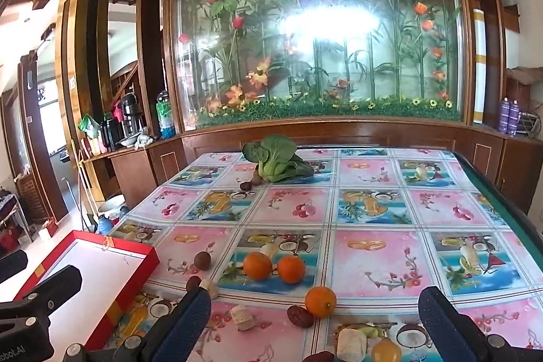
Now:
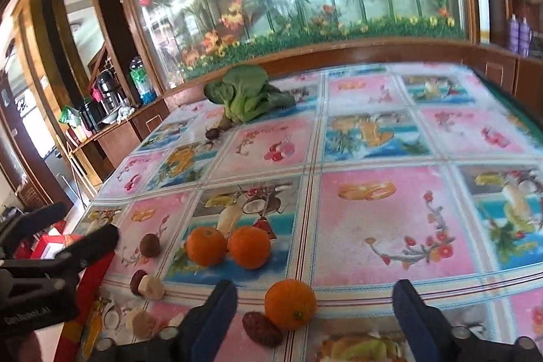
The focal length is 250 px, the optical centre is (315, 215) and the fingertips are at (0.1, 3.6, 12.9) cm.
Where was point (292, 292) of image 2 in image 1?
[324, 293]
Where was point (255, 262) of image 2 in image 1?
[295, 279]
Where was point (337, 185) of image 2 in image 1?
[346, 238]
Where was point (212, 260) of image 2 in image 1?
[262, 276]
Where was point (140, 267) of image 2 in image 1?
[192, 275]
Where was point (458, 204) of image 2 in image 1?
[427, 256]
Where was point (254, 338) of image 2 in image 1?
[294, 322]
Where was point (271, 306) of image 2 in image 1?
[309, 301]
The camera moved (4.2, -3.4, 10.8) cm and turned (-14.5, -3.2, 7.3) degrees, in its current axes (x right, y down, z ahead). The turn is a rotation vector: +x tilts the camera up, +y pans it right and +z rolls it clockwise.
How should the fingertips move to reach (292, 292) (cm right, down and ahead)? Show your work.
In image 1: (324, 293)
Lens distortion: small
With the camera's turn undone = (324, 293) rotated by (14.5, 3.2, -7.3) degrees = (343, 225)
Disparity in y = 225 − 292 = -67 px
Pixels from centre = 225 − 215 = 10 px
Depth = (focal length × move down − pixels from centre × move ahead) / disparity = (250 × (-3.4) − 10 × 10.8) / (-67) = (-850 − 108) / (-67) = -958 / (-67) = 14.3 cm
Right of the camera ≈ -1.3 cm
Down from the camera ≈ 4.6 cm
From the fingertips = (right, down, depth) − fingertips = (-1.3, 4.6, 14.3) − (0.1, 3.6, 12.9) = (-1.4, 1.0, 1.4) cm
If I closed now, would that point be between the fingertips? maybe
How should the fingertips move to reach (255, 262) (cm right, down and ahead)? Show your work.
In image 1: (295, 279)
Lens distortion: small
With the camera's turn undone = (295, 279) rotated by (14.5, 3.2, -7.3) degrees = (314, 216)
Disparity in x = 314 − 255 = 59 px
Pixels from centre = 314 − 315 = -1 px
Depth = (focal length × move right − pixels from centre × move ahead) / disparity = (250 × 4.2 − (-1) × 10.8) / 59 = (1050 − (-10.8)) / 59 = 1060.8 / 59 = 18.0 cm
Right of the camera ≈ -4.5 cm
Down from the camera ≈ 3.5 cm
From the fingertips = (right, down, depth) − fingertips = (-4.5, 3.5, 18.0) − (0.1, 3.6, 12.9) = (-4.6, -0.1, 5.1) cm
If I closed now, would that point be between the fingertips? no
